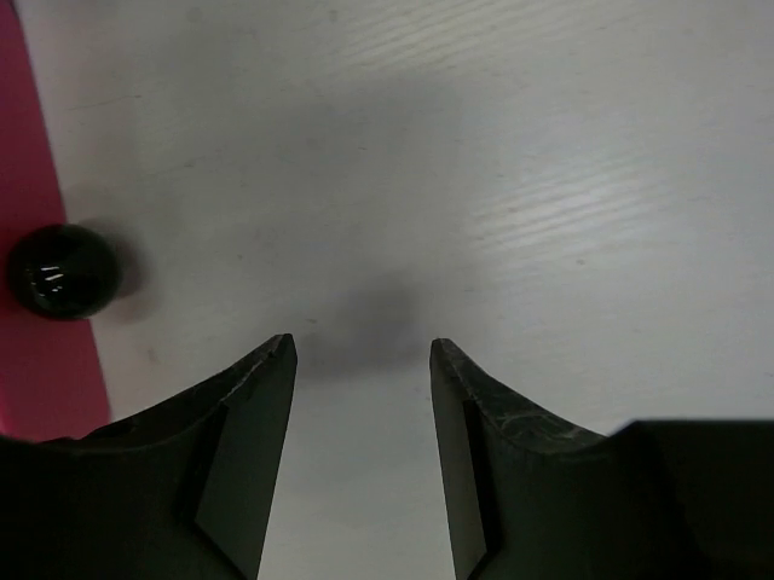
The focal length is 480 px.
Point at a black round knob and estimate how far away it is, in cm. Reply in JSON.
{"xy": [63, 272], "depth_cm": 13.9}
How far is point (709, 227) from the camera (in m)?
0.153
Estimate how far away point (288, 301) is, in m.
0.174
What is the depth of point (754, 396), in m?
0.175
